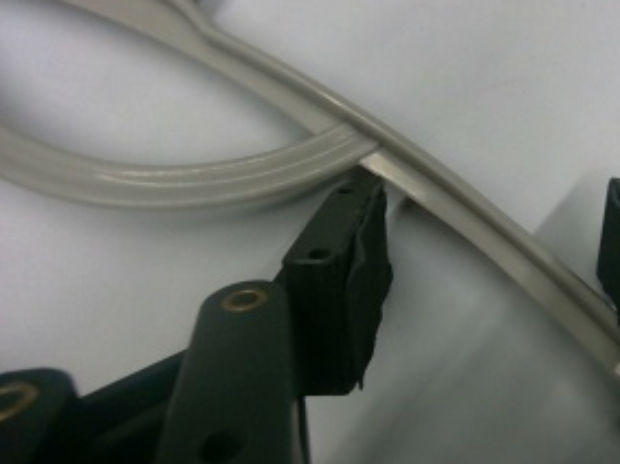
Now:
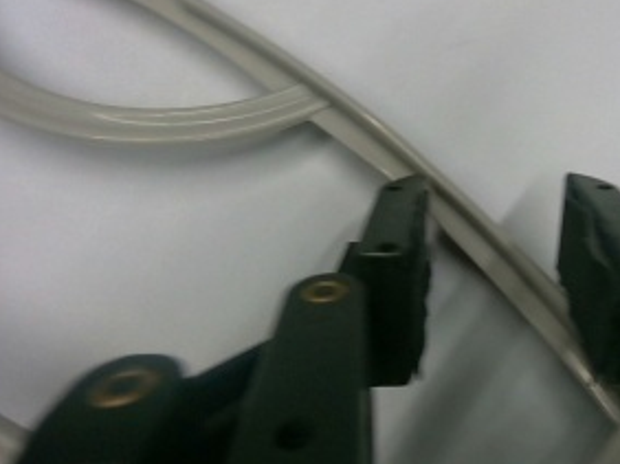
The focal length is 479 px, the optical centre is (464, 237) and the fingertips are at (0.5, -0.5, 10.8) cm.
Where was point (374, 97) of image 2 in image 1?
[412, 125]
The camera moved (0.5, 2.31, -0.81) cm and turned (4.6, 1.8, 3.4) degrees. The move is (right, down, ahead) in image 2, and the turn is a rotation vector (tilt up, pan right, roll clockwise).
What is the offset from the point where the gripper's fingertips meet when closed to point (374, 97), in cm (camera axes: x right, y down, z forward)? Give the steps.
Same point in image 1: (412, 125)
Lens distortion: small
Corrected for the turn = (412, 125) rotated by (-4.6, -1.8, -3.4) degrees = (392, 168)
Shift in y = 168 - 97 = 71 px
Pixels from centre = 168 - 237 = -69 px
Depth = (focal length · move down - pixels from centre · move ahead) / shift = (479 · 2.31 - (-69) · (-0.81)) / 71 = (1106.49 - 55.89) / 71 = 1050.6 / 71 = 14.8 cm
Right of the camera = (x - centre x) · depth / focal length = (374 - 464) · 14.8 / 479 = -2.8 cm
Down from the camera = (y - centre y) · depth / focal length = (97 - 237) · 14.8 / 479 = -4.3 cm
Offset = (right, down, depth) - fingertips = (-2.8, -4.3, 14.8) - (0.5, -0.5, 10.8) = (-3.3, -3.8, 4.0) cm
Between the fingers? no
